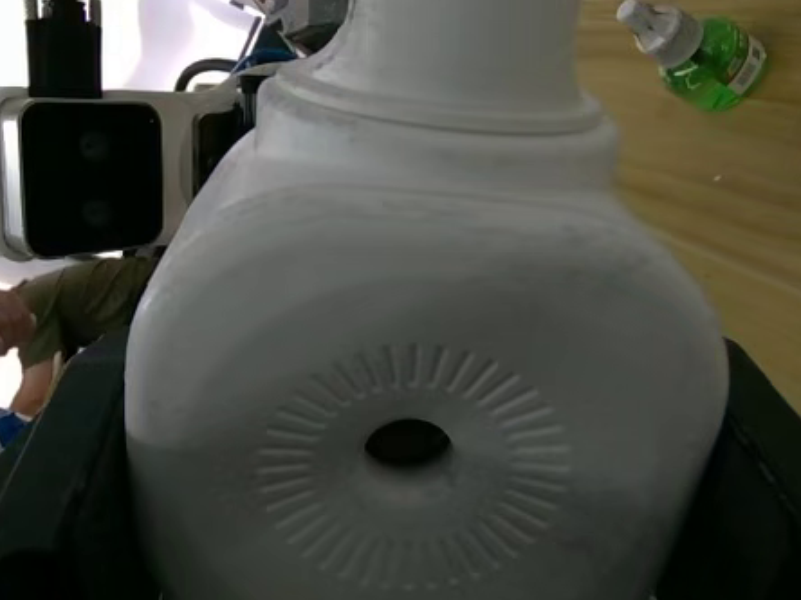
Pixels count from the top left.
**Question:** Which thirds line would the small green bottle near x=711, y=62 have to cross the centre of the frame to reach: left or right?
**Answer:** left

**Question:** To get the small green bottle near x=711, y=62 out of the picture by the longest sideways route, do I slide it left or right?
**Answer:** left

